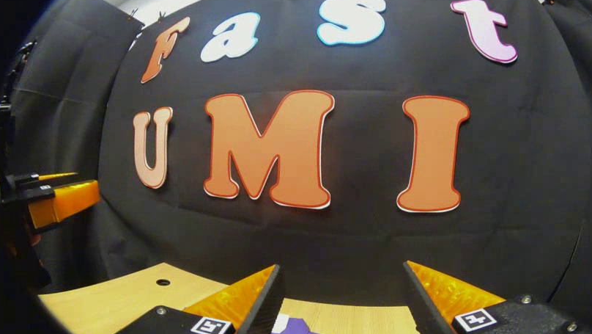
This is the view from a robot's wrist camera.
proximity winner pixel (441, 92) vs pixel (165, 70) ... pixel (441, 92)
pixel (272, 236) depth value ... 606 millimeters
pixel (165, 70) / pixel (441, 92) distance ... 864 millimeters
d(pixel (210, 300), pixel (272, 236)) ... 525 millimeters
sensor-to-pixel (230, 260) distance ... 674 millimeters
pixel (178, 286) depth value ... 635 millimeters
pixel (210, 300) depth value ... 98 millimeters
pixel (378, 290) depth estimate ... 562 millimeters
